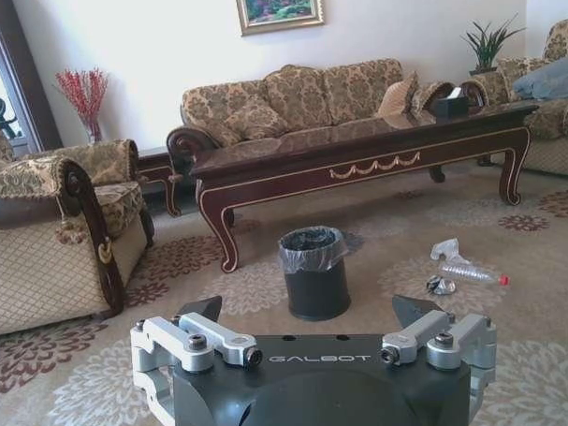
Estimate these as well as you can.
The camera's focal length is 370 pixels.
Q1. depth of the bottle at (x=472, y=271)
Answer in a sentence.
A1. Seen from the camera, the bottle at (x=472, y=271) lies at a depth of 50.9 inches.

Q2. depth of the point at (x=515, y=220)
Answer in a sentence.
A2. Seen from the camera, the point at (x=515, y=220) lies at a depth of 68.5 inches.

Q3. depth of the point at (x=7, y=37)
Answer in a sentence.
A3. Seen from the camera, the point at (x=7, y=37) lies at a depth of 110.8 inches.

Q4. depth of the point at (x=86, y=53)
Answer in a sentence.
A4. Seen from the camera, the point at (x=86, y=53) lies at a depth of 126.5 inches.

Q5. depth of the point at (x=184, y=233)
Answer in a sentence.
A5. Seen from the camera, the point at (x=184, y=233) lies at a depth of 96.2 inches.

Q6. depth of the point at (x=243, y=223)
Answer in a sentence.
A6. Seen from the camera, the point at (x=243, y=223) lies at a depth of 96.8 inches.

